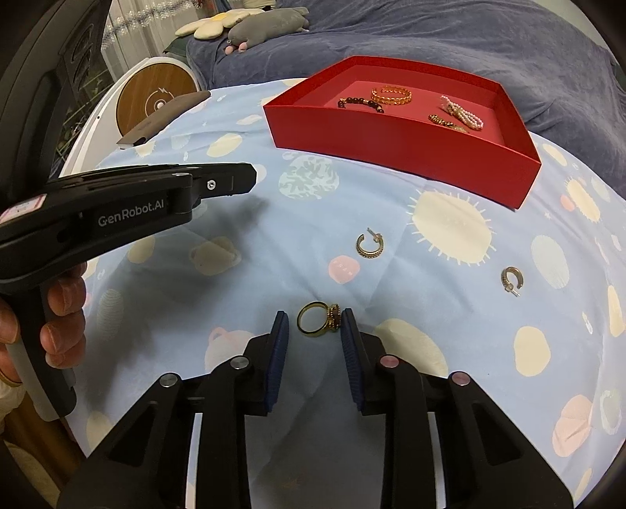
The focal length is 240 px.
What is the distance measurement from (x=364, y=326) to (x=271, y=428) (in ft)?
0.24

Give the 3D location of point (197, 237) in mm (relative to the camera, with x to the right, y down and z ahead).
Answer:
(-93, -13, 177)

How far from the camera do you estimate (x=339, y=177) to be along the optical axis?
18.7 centimetres

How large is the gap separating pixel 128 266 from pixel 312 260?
0.565 feet

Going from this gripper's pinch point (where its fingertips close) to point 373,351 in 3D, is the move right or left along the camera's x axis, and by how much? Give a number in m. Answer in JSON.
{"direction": "right", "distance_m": 0.023}

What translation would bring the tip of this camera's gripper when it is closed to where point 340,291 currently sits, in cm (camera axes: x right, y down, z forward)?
(1.4, -1.5, 0.7)

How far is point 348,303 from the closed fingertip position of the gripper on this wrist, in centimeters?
2.1

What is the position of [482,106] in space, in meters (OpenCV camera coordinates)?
(0.256, -0.223, 0.244)

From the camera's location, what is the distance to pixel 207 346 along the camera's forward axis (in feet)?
0.42

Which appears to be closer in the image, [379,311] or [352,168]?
[379,311]

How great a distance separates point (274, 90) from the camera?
0.34 m

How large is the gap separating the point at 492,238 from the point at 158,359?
0.803 ft

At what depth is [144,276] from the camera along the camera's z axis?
16.5 centimetres

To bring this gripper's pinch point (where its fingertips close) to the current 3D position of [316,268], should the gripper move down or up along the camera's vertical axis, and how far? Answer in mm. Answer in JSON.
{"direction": "up", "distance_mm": 28}

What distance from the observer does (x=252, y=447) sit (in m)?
0.09

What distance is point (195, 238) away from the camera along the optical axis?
0.582 ft

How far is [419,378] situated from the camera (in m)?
0.07

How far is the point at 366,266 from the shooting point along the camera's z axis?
0.14 metres

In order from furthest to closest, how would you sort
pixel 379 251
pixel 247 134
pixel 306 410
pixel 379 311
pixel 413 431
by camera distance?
pixel 247 134 > pixel 379 251 > pixel 379 311 > pixel 306 410 > pixel 413 431

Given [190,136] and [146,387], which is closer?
[146,387]

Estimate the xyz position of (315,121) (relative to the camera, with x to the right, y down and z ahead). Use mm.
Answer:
(2, -112, 182)

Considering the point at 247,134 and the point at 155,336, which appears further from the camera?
the point at 247,134

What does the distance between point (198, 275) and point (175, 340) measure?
4.9 centimetres

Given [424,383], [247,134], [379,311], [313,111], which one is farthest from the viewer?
[247,134]

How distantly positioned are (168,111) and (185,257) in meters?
0.44

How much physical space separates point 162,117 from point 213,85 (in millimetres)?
777

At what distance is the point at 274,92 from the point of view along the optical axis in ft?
1.10
